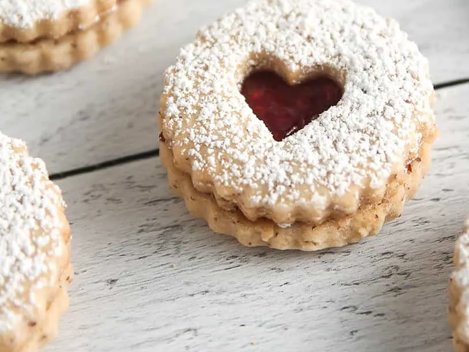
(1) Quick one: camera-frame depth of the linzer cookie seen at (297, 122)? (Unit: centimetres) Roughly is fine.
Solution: approx. 33 cm
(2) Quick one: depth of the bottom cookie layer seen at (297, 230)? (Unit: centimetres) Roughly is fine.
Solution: approx. 32 cm
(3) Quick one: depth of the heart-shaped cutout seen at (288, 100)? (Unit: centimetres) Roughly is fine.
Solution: approx. 34 cm
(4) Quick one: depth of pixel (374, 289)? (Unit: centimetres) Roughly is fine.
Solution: approx. 32 cm
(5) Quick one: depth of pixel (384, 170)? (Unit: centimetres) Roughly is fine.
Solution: approx. 32 cm
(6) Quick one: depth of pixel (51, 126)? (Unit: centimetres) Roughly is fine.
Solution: approx. 35 cm
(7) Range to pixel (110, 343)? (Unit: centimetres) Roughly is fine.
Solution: approx. 31 cm
